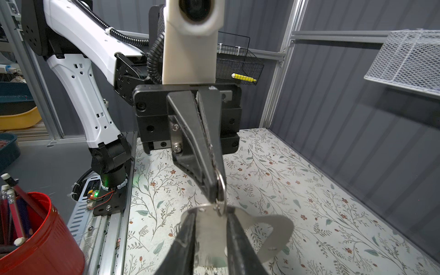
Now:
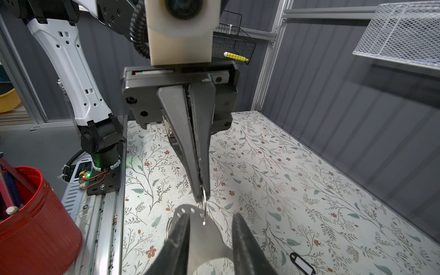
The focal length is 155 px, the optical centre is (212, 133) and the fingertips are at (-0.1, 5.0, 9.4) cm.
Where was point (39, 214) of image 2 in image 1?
[44, 243]
